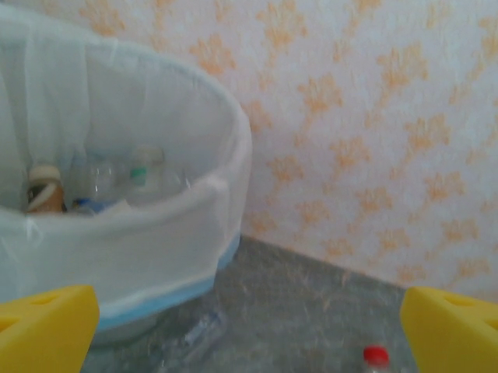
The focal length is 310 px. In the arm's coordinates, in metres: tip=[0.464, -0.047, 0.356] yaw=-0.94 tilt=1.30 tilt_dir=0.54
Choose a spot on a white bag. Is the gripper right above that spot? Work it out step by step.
White bag: pixel (82, 92)
Where the gripper would land: below the picture
Gap right in the picture ≈ -0.164 m
Gap up in the picture ≈ 0.281 m
Picture right, in the arm's axes = (cos(yaw), sin(yaw)) = (cos(-0.94), sin(-0.94)) = (0.590, -0.808)
Picture up, in the arm's axes = (-sin(yaw), cos(yaw)) = (0.808, 0.590)
Move = gap right × picture right + gap up × picture up = -0.164 × (0.590, -0.808) + 0.281 × (0.808, 0.590) = (0.130, 0.298) m
Target = tip + move = (0.464, -0.047) + (0.130, 0.298) = (0.594, 0.251) m
Distance to move = √(0.130² + 0.298²) = 0.325 m
Lined up (within 0.02 m)? 0.325 ≥ 0.02, so no
